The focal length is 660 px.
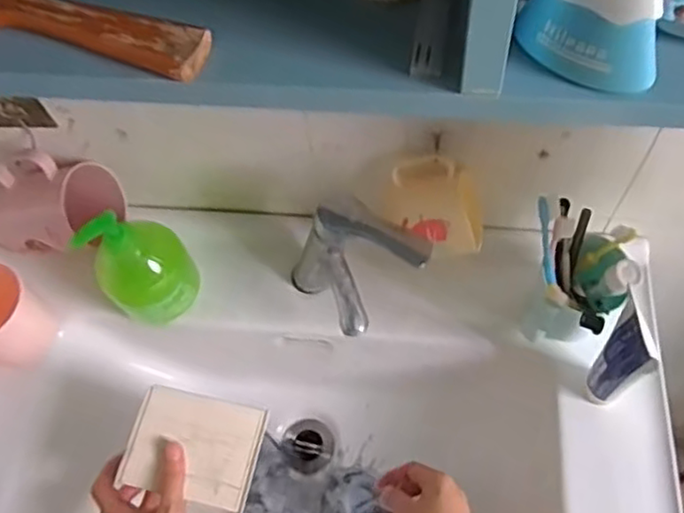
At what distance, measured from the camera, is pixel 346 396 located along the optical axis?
787mm

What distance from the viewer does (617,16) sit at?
0.251m

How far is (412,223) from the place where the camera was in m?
0.587

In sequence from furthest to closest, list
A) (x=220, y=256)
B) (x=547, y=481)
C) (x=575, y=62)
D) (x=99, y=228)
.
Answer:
(x=220, y=256) > (x=547, y=481) > (x=99, y=228) > (x=575, y=62)

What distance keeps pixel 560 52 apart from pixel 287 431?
61.8 centimetres

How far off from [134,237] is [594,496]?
47.3cm

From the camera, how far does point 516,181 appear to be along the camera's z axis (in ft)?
2.056

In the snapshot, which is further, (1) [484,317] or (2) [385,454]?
(2) [385,454]

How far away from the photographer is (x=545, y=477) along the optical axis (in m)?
0.633

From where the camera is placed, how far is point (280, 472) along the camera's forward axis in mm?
767

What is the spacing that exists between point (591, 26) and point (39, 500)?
2.161ft

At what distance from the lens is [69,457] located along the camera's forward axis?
702 millimetres

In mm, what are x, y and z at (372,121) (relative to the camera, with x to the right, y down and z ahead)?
(27, -117, 561)

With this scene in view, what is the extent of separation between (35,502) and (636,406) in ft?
1.895

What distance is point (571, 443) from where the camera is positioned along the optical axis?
2.044 ft

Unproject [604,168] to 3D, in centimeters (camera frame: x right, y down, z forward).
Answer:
(24.6, -8.3, 60.3)

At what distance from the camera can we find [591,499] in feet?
1.975

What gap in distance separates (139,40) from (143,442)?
1.270 ft

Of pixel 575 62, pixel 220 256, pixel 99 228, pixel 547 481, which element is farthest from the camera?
pixel 220 256

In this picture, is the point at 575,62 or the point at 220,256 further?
the point at 220,256

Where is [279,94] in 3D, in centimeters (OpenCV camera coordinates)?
(-2.9, -7.7, 30.7)

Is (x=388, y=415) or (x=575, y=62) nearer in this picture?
(x=575, y=62)

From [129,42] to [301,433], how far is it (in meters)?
0.586
